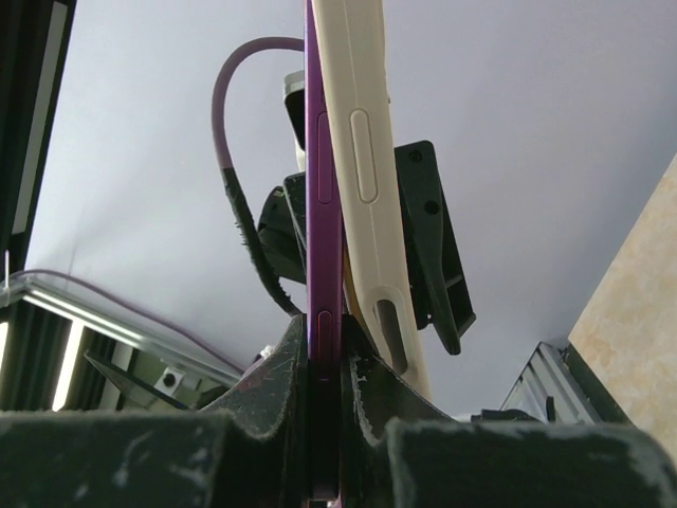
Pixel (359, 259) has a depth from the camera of 0.102 m.
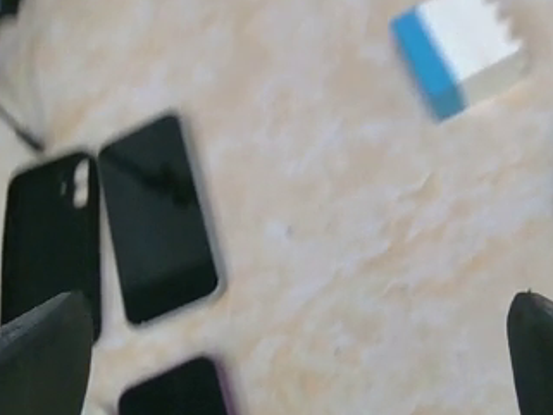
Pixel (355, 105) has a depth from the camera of 0.484 m.
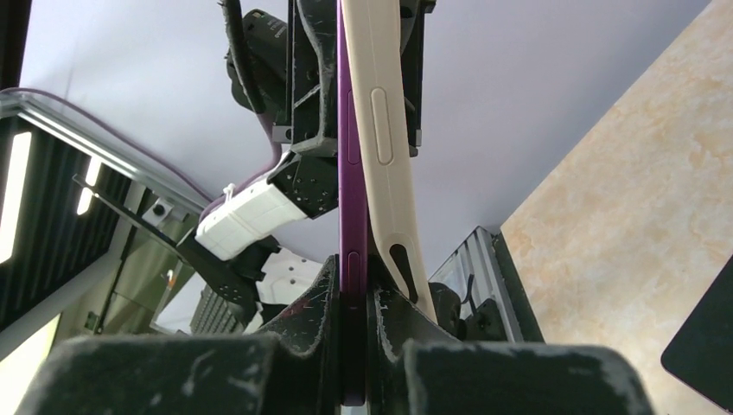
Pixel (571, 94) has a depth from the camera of 0.629 m.
